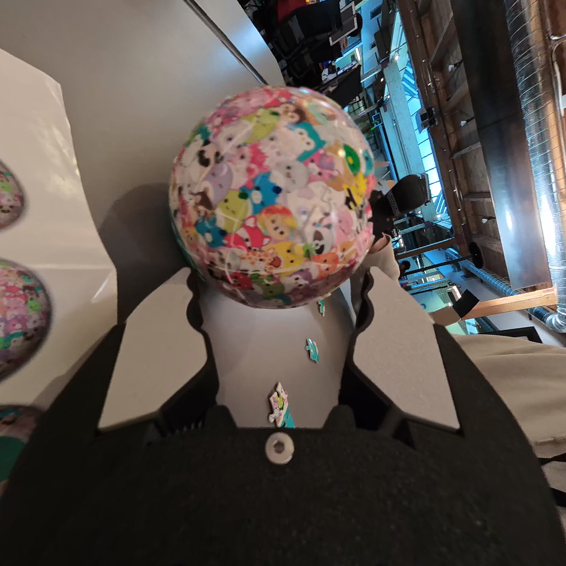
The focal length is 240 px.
[request] What's the range from the camera to the surface at (142, 200)?
[reply] ~14.7 centimetres
[request] Distance between the surface at (95, 316) and the surface at (170, 157) please
[reply] ~13.4 centimetres
[request] Are the camera and the surface at (459, 66) separated by more than 250 centimetres?
[reply] yes
